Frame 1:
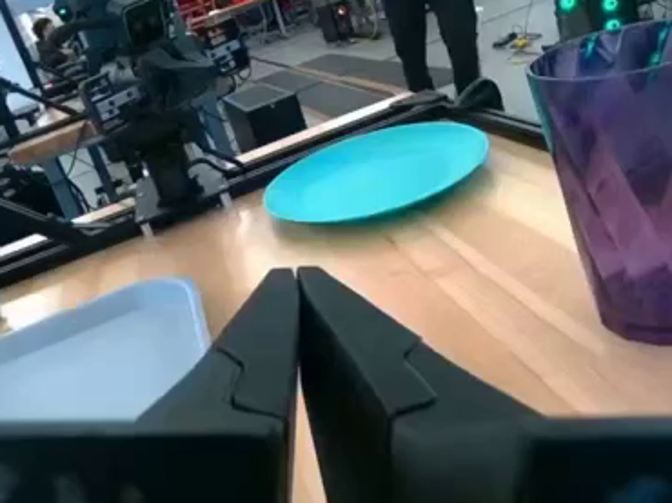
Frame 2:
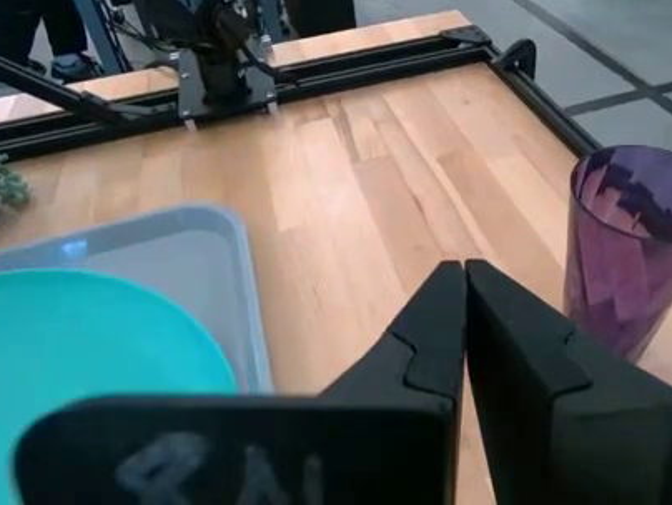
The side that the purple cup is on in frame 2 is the right.
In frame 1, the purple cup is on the right.
